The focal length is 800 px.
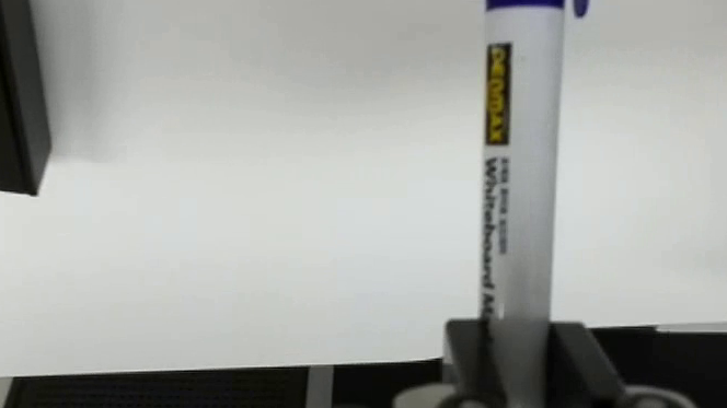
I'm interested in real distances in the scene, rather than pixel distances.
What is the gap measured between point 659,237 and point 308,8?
219 mm

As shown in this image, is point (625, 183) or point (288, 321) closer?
point (625, 183)

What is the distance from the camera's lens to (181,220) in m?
0.41

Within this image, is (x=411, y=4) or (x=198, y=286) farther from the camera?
(x=198, y=286)

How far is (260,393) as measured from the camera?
113.2cm

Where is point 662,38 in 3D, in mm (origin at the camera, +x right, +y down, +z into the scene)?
(118, -64, 321)

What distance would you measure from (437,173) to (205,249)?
5.25 inches

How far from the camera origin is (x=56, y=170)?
0.39 m

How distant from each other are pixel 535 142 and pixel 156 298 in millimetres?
353

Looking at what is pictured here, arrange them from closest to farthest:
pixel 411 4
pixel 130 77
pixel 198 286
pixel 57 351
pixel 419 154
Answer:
1. pixel 411 4
2. pixel 130 77
3. pixel 419 154
4. pixel 198 286
5. pixel 57 351

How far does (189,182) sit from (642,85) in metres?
0.21

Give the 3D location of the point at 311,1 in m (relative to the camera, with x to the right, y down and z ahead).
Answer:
(-0.020, -0.076, 0.313)

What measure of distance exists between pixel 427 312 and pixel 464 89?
0.17 m

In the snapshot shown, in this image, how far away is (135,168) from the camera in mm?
384

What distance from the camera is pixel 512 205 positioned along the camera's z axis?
0.15 m

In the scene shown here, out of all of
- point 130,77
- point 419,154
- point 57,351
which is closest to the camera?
point 130,77

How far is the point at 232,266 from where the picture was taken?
439 mm

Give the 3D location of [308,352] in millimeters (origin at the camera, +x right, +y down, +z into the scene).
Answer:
(-35, 94, 502)

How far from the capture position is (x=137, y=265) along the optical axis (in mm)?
439

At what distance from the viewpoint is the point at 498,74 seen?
152 millimetres

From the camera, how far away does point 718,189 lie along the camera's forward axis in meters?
0.38

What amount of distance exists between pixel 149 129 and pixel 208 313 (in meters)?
0.15

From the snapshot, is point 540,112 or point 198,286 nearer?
point 540,112
